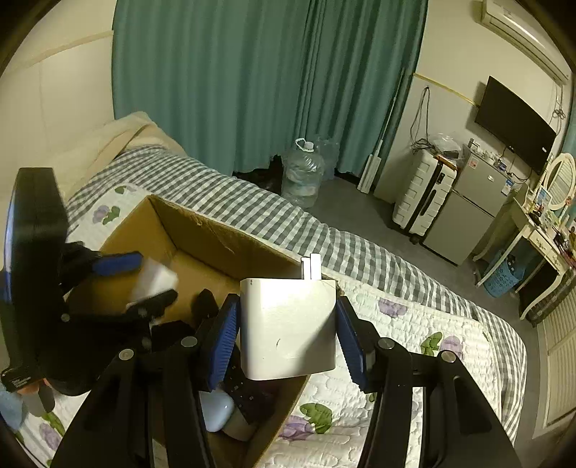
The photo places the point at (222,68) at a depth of 0.9m.
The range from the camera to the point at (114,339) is 0.1m.
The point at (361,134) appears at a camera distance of 1.7m.
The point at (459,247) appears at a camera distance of 1.3m.
